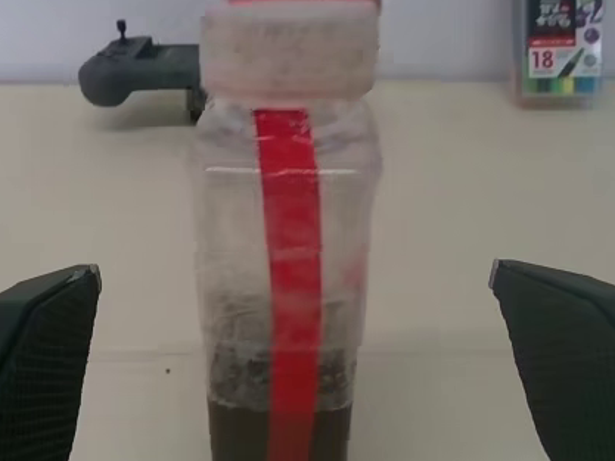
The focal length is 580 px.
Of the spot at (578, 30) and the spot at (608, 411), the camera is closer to the spot at (608, 411).
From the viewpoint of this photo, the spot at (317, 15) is 121 millimeters away.
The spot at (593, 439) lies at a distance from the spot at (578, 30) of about 555 millimeters.
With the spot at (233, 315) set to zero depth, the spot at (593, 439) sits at -73 millimeters.
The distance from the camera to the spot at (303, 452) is 173 millimeters.
